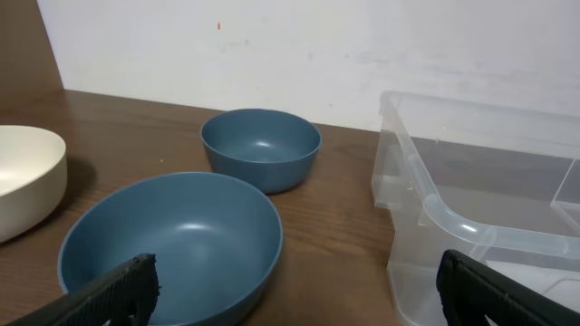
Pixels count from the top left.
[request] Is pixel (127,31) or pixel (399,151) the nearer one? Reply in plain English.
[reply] Pixel (399,151) is in front.
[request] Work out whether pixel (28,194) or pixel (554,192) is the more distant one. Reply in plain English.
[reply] Pixel (554,192) is deeper.
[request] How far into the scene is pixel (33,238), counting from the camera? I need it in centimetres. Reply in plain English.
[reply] About 29.3 cm.
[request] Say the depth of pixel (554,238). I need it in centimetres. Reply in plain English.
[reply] Roughly 17.3 cm.
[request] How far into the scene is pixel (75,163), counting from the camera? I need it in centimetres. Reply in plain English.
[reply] It's 40.8 cm away.
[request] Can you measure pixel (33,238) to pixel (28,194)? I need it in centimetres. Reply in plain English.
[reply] The distance is about 5.4 cm.
